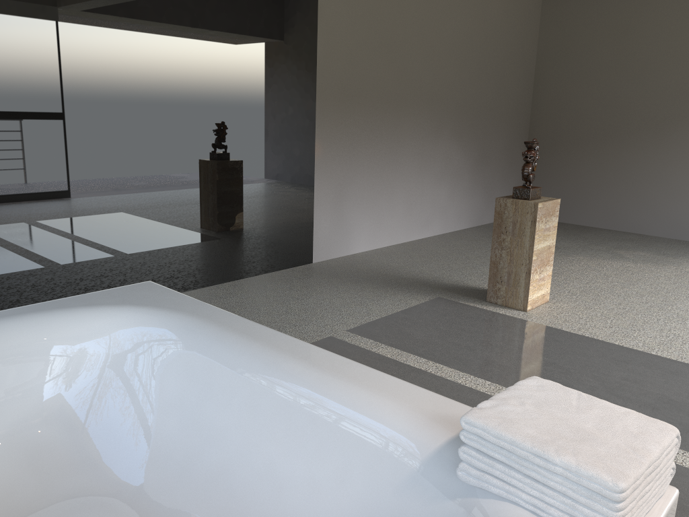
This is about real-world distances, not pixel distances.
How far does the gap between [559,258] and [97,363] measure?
426 cm

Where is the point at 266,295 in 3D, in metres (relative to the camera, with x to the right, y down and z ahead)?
(-0.52, 0.28, 3.96)

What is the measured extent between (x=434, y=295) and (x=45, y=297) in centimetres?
240

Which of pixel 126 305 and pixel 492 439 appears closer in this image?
pixel 492 439

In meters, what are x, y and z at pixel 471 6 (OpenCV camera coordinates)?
(1.25, -2.42, 5.86)

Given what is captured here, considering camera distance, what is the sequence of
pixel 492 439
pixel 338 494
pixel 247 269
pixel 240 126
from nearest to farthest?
pixel 492 439 < pixel 338 494 < pixel 240 126 < pixel 247 269

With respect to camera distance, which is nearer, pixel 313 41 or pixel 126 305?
pixel 126 305

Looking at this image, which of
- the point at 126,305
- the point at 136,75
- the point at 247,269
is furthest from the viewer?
the point at 247,269

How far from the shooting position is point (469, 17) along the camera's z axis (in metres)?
5.87

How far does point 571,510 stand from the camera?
1020 millimetres

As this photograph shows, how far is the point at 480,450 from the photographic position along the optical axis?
3.73ft

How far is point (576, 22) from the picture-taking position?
22.0 feet

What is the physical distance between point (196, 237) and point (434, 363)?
1.86 meters

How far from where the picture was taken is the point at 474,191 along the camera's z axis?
6.53 metres

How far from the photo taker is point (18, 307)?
2.05m

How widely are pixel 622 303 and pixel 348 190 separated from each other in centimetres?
225

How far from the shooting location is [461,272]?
15.4ft

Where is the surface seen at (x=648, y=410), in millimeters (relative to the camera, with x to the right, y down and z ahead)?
(1297, 673, 2547)

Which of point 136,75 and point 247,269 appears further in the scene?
point 247,269

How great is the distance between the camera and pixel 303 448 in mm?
1559

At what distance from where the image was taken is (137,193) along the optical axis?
3588 millimetres

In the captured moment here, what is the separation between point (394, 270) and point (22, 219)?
2613 mm

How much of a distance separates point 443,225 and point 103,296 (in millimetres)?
4454
